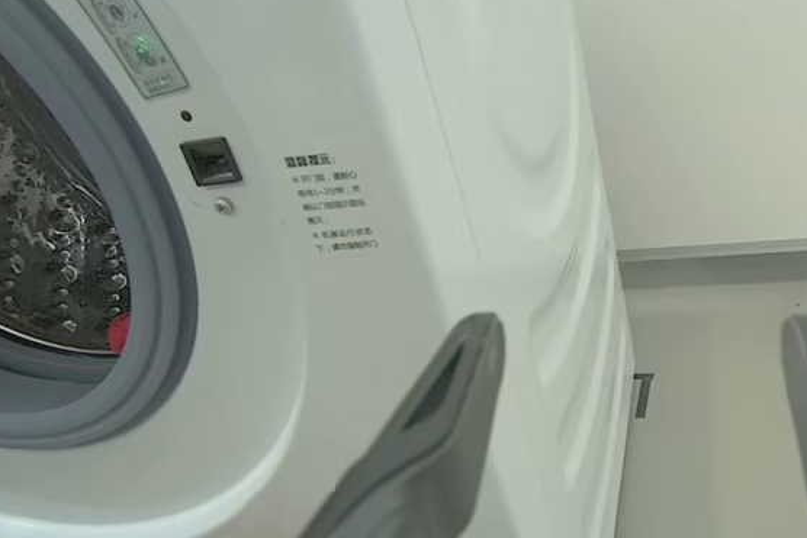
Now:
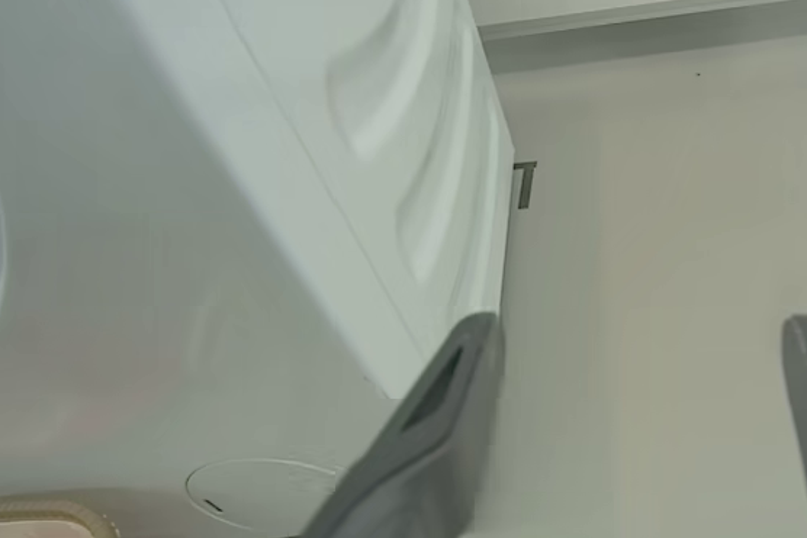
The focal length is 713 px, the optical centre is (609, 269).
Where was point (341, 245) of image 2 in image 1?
[525, 459]
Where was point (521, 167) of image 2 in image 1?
[640, 378]
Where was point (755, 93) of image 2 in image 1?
out of view
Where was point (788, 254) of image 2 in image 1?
out of view
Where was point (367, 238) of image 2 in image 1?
[540, 452]
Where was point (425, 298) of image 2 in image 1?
[571, 501]
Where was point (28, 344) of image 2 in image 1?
[269, 515]
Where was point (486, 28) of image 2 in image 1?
[622, 253]
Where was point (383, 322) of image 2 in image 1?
[543, 524]
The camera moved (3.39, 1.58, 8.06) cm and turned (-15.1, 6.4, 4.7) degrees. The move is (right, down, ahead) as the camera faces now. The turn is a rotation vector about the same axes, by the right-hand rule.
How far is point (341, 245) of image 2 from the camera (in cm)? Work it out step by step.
In image 1: (525, 459)
Lens distortion: small
Without the rotation = (525, 459) rotated by (15.1, -6.4, -4.7) degrees = (455, 278)
Shift in x = 455 - 341 = 114 px
Pixels from centre = 455 - 609 = -154 px
Depth = (focal length · move right - pixels from centre · move ahead) / shift = (713 · 3.39 - (-154) · 8.06) / 114 = (2417.07 - (-1241.24)) / 114 = 3658.31 / 114 = 32.1 cm
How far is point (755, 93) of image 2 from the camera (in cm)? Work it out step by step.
In image 1: out of view, so can't triangulate
Depth by eye ≈ 80.9 cm
